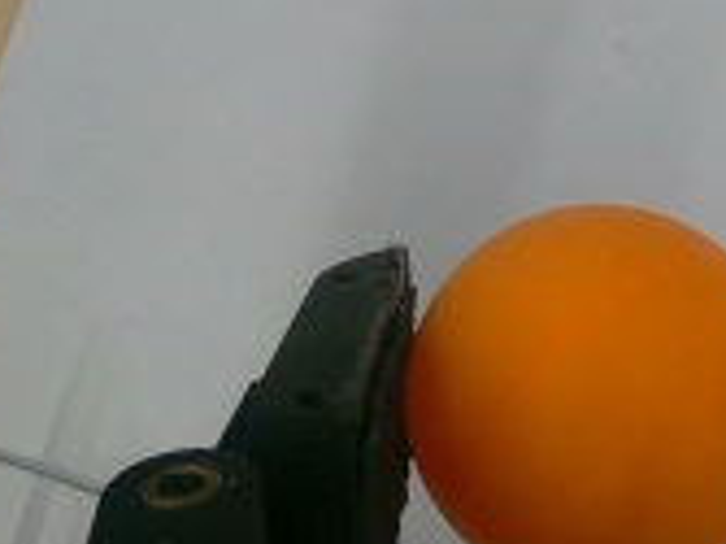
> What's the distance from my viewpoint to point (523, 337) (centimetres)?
7.5 cm.
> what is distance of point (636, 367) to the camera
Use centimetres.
The depth is 7.2 cm.
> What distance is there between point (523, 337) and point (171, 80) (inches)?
Best guess: 12.3 in.
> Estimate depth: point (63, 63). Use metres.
That's 0.390 m.
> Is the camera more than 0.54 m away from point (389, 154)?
No
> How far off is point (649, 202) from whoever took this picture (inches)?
Roughly 11.1 in.
